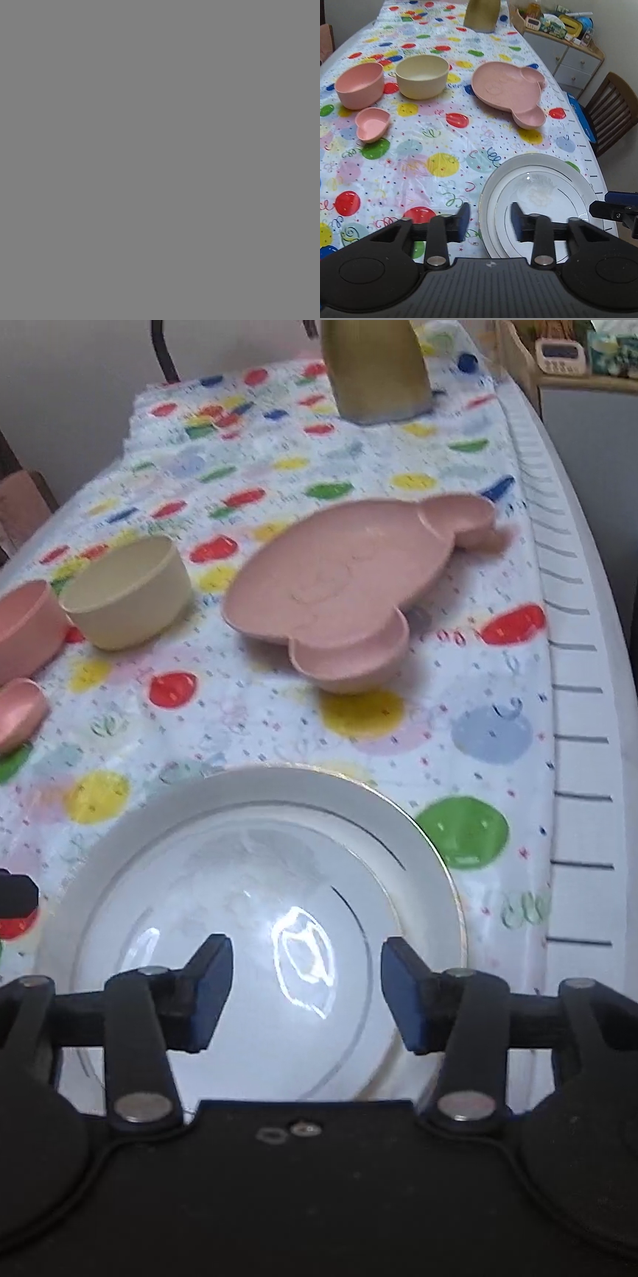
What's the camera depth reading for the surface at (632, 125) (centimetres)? 60.1 cm
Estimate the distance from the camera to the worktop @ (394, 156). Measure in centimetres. 26.2 cm
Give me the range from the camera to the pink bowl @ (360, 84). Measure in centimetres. 32.3 cm
